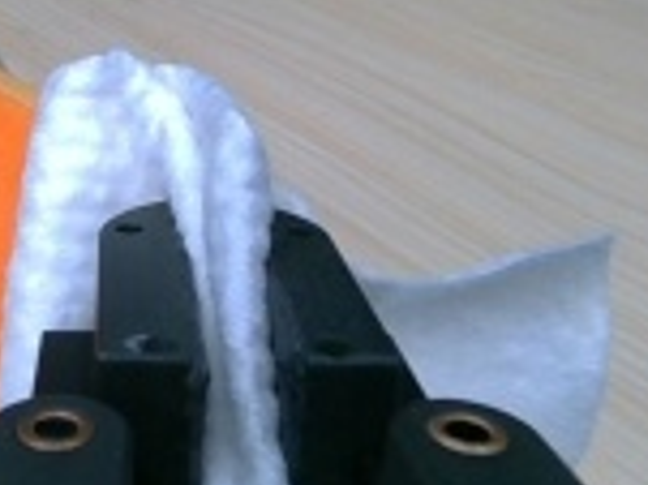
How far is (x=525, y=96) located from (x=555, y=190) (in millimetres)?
63

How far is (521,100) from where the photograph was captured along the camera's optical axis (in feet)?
1.289

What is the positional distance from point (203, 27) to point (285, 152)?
0.338 ft

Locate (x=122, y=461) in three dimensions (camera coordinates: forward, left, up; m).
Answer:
(0.063, 0.014, -0.015)

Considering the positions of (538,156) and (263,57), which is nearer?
(538,156)

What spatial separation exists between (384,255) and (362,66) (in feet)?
0.395

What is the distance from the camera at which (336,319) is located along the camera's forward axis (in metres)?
0.084

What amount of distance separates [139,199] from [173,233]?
1.7cm

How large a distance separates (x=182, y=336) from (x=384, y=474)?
0.019 metres

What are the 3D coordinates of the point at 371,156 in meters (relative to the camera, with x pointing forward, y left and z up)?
(0.354, -0.016, 0.032)

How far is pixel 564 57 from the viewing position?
0.422m

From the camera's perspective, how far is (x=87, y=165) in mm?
111

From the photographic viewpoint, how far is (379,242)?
31.7 centimetres

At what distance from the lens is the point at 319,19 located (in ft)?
1.430

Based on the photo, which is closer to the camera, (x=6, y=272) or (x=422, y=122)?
(x=6, y=272)

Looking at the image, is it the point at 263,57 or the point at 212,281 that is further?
the point at 263,57

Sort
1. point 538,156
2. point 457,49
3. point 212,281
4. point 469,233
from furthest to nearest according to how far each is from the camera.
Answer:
point 457,49 → point 538,156 → point 469,233 → point 212,281

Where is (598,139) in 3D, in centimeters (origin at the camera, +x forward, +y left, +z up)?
(37.5, -9.8, 3.9)

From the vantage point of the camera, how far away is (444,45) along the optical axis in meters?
0.424

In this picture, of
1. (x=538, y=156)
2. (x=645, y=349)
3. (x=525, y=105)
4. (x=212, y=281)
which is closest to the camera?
(x=212, y=281)

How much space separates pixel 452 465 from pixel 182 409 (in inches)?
0.80

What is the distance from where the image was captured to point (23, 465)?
6.0cm

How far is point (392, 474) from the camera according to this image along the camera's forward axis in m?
0.070
